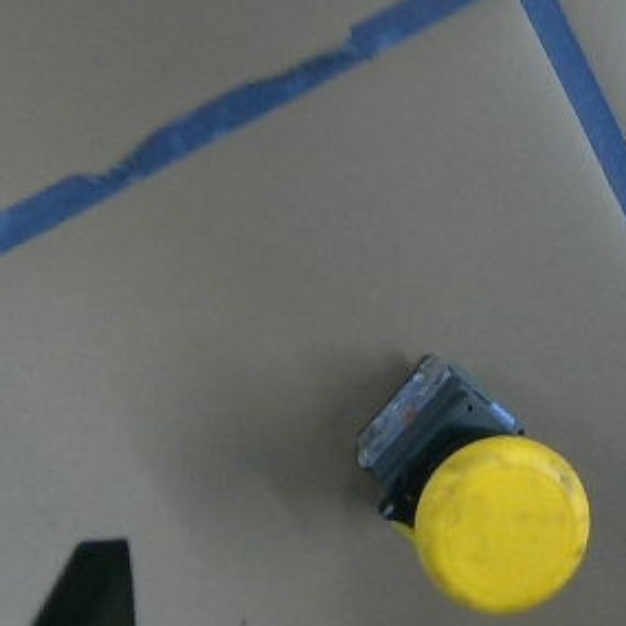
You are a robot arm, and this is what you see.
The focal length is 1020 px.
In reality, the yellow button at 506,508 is four centimetres wide.
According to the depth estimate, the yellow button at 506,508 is twenty-two centimetres from the camera.
